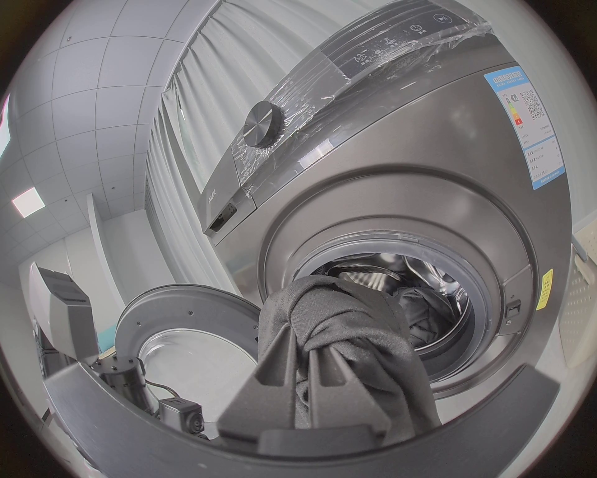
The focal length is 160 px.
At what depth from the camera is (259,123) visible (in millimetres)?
168

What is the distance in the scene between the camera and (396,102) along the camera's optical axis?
102 millimetres

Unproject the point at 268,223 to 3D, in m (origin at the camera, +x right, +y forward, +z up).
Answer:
(-0.046, 0.240, 0.022)

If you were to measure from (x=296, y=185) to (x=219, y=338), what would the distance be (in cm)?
31.3

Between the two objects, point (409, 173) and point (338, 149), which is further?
point (338, 149)

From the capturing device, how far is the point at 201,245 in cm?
135.9

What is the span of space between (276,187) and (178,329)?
1.070ft

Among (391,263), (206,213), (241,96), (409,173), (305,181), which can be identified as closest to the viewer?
(409,173)

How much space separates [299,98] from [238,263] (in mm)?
310

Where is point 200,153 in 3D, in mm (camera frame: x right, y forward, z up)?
(-826, 1122, 708)

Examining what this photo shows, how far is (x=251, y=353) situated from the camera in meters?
0.280

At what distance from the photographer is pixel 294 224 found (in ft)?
0.737

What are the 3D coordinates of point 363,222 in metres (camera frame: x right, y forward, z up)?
(0.071, 0.174, 0.017)

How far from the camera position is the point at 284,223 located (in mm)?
232

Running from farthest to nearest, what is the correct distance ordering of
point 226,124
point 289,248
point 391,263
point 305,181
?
1. point 226,124
2. point 391,263
3. point 289,248
4. point 305,181

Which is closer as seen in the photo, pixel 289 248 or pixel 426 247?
pixel 426 247

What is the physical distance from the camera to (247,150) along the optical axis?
20.9 centimetres

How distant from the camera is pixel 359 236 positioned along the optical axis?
0.583 feet

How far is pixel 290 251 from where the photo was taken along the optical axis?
0.822 feet

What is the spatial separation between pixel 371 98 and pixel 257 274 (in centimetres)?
31.7

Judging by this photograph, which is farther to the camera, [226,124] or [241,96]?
[226,124]

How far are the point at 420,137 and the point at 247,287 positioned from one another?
38.7cm

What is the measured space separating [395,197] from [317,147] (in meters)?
0.095
